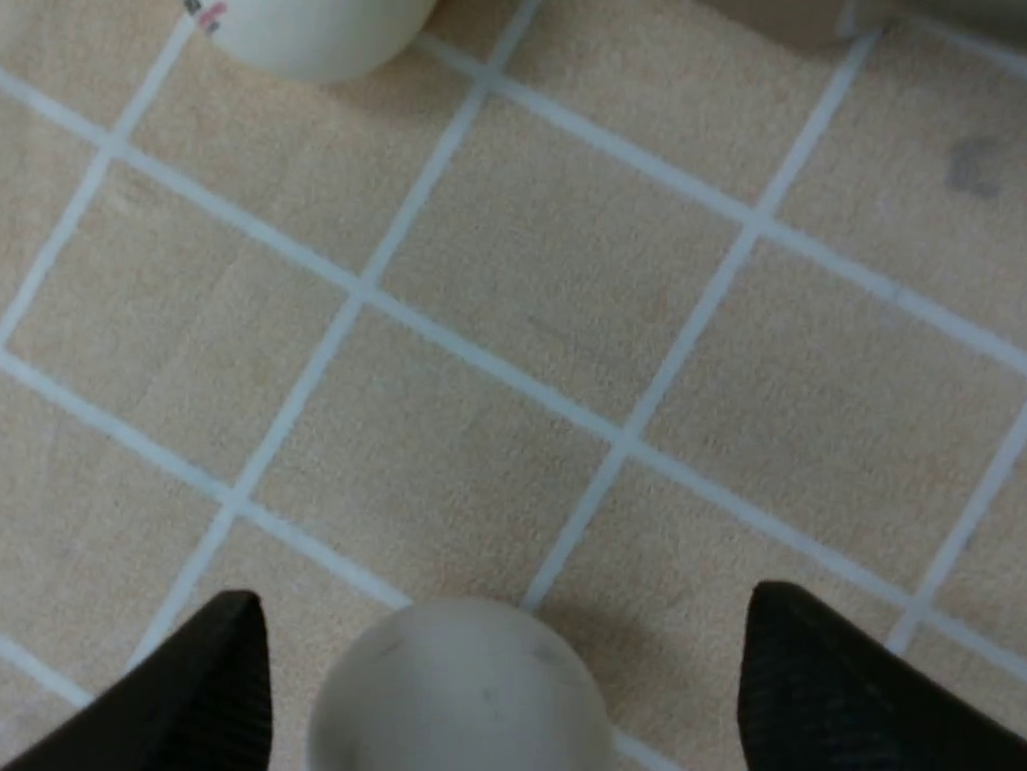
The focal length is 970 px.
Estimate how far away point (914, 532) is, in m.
0.145
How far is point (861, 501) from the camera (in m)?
0.146
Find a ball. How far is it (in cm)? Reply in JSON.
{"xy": [460, 691], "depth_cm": 11.5}
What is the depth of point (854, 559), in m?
0.146
